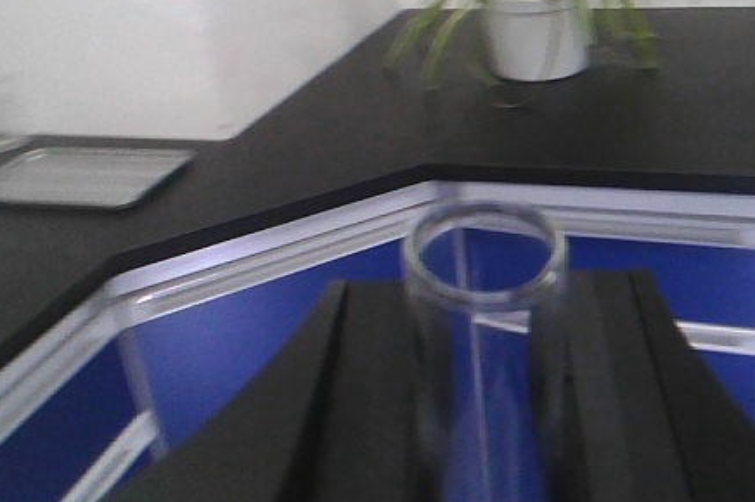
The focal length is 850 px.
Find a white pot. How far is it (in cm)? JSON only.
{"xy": [535, 38], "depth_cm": 121.0}
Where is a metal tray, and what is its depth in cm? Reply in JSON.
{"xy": [59, 177], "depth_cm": 104.4}
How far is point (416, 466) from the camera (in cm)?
8.1
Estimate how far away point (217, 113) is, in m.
1.113
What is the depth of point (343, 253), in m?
1.011
